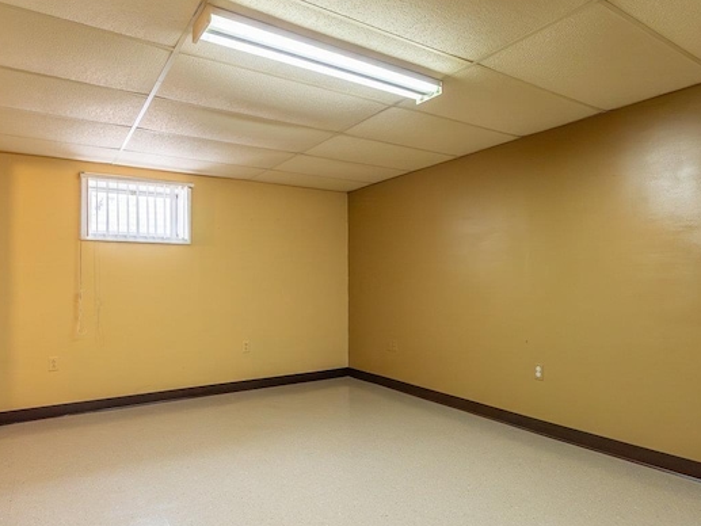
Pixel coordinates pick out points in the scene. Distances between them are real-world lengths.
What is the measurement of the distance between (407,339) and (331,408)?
1.19 meters

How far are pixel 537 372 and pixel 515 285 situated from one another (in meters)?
0.75

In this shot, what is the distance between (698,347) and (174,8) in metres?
3.48

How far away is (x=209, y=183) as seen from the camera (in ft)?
16.8

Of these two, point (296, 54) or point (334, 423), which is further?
point (334, 423)

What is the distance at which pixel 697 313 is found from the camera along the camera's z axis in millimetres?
2852

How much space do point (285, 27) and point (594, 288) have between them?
2774mm

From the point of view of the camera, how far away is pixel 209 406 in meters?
4.60

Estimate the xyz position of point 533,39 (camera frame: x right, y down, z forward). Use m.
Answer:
(0.91, -1.11, 2.28)

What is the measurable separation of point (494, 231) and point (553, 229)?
1.95ft

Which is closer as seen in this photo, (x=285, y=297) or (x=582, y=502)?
(x=582, y=502)

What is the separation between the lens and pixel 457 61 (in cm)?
252

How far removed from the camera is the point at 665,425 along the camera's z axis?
116 inches

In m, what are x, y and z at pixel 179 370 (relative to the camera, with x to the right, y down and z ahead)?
(-1.84, 1.16, 4.88)

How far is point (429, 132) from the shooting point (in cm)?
369

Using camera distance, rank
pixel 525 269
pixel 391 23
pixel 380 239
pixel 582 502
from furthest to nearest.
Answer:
pixel 380 239, pixel 525 269, pixel 582 502, pixel 391 23

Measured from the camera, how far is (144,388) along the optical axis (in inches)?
184

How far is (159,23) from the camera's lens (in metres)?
2.12

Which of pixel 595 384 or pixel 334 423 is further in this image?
pixel 334 423

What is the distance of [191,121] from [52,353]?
265 centimetres

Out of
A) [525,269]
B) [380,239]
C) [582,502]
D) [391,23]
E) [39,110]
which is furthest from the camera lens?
[380,239]

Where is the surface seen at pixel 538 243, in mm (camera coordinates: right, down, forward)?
(1570, -162, 3790)

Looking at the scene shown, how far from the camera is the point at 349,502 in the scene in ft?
8.38
